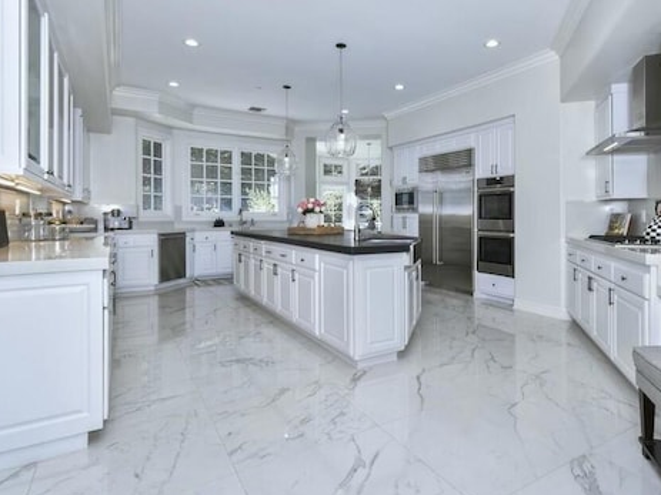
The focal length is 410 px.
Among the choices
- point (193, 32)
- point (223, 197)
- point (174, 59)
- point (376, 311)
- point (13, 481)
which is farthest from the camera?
point (223, 197)

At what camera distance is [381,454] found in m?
1.87

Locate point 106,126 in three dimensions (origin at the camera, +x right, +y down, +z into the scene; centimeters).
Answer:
(-289, -160, 564)

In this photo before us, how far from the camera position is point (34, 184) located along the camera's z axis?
3.00 metres

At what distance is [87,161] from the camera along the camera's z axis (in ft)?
19.1

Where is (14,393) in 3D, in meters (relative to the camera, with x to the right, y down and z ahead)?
(-1.31, 0.61, 1.89)

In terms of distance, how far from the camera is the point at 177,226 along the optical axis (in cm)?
702

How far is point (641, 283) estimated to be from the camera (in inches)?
82.6

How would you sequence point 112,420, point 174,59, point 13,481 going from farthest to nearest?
point 174,59 → point 112,420 → point 13,481

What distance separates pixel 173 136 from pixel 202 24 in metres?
3.43

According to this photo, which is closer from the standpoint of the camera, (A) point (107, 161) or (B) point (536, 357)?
(B) point (536, 357)

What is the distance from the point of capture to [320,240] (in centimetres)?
326

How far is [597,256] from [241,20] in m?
3.60

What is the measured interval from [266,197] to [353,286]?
524cm

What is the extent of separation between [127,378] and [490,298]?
3.86 metres

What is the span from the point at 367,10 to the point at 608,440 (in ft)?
11.5

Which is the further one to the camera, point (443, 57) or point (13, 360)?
point (443, 57)

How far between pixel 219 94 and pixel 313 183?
7.84 ft

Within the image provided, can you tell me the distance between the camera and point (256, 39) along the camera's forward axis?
4.04m

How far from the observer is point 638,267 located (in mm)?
2146

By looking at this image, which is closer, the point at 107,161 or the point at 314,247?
the point at 314,247

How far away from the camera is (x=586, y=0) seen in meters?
2.88

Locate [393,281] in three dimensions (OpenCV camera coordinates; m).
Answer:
(0.47, 0.25, 2.94)
